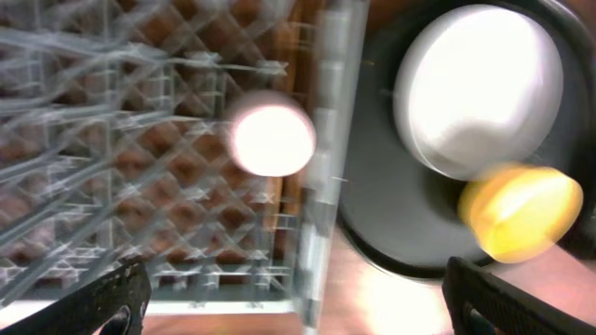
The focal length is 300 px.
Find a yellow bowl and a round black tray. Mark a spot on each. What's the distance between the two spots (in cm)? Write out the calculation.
Yellow bowl: pixel (520, 205), depth ≈ 33.3 cm
Round black tray: pixel (404, 229), depth ≈ 38.9 cm
Offset in the image plane ≈ 11.6 cm
Depth offset = 38.9 - 33.3 = 5.6 cm
Distance = √(offset in the image plane² + depth offset²) = √(11.6² + 5.6²) = 12.9 cm
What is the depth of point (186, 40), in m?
0.291
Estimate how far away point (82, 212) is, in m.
0.314
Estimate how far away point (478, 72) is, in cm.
34.7
